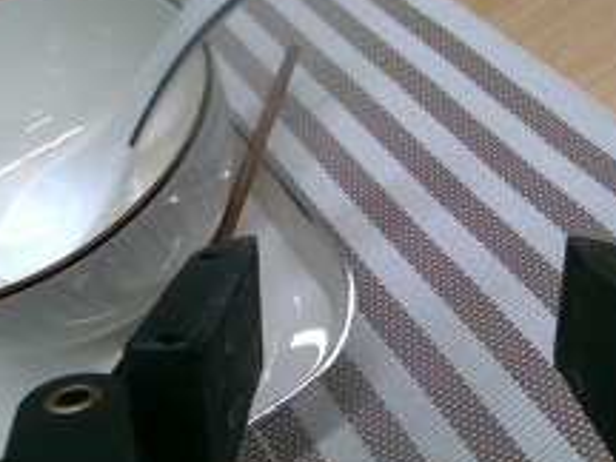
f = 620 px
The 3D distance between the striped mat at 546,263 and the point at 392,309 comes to 0.051 m.
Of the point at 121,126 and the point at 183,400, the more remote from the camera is the point at 121,126.
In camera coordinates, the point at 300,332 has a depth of 0.192 m.
